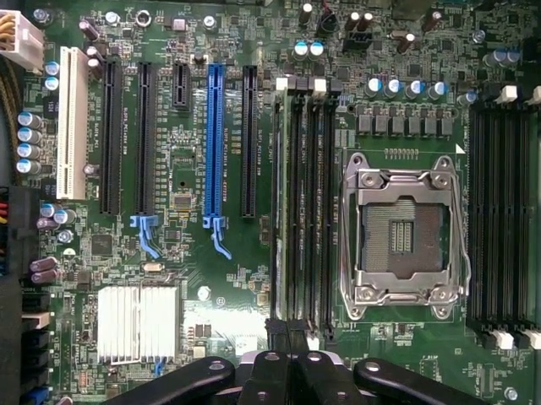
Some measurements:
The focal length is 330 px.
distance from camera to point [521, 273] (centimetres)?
Maybe 21.0 cm.
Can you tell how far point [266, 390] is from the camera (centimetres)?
It's about 8.8 cm away.
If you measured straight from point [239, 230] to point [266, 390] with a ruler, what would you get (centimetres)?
Straight line: 12.3 cm.
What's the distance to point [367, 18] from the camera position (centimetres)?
It's 19.8 cm away.
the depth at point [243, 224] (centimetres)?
Roughly 20.5 cm.
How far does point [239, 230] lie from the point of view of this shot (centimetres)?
It's 20.5 cm away.
